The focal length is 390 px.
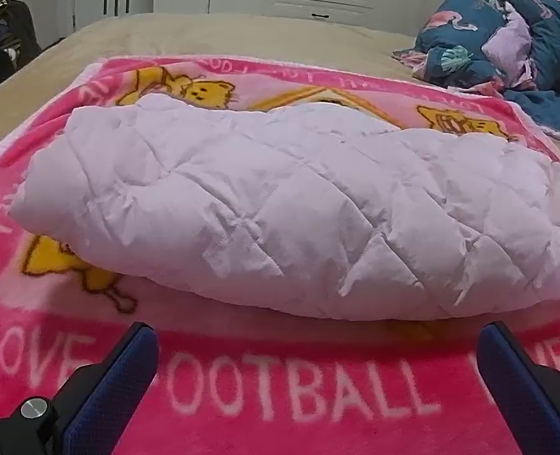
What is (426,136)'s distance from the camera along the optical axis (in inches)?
15.81

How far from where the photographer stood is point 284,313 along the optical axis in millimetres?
314

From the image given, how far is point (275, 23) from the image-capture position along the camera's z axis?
1512 millimetres

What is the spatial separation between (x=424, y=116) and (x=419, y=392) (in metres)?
0.626

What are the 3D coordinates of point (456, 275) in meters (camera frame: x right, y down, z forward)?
(0.134, 0.037, 0.277)

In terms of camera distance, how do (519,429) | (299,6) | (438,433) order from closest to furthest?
(519,429)
(438,433)
(299,6)

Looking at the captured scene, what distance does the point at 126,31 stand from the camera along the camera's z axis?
120.1cm

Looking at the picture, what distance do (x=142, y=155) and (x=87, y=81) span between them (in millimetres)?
581

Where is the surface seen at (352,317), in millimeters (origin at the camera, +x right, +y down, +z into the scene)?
(54, 68, 288)

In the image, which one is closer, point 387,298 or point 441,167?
point 387,298

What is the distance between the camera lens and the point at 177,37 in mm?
1153

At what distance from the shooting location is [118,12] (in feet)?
9.255

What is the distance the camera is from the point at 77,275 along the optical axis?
0.320 m

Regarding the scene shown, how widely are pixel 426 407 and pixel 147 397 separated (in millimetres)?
200

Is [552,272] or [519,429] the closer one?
[519,429]

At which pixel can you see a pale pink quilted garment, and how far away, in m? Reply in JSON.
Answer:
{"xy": [316, 209], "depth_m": 0.266}

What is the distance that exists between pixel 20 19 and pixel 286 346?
7.771 ft

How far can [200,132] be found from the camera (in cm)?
32.0
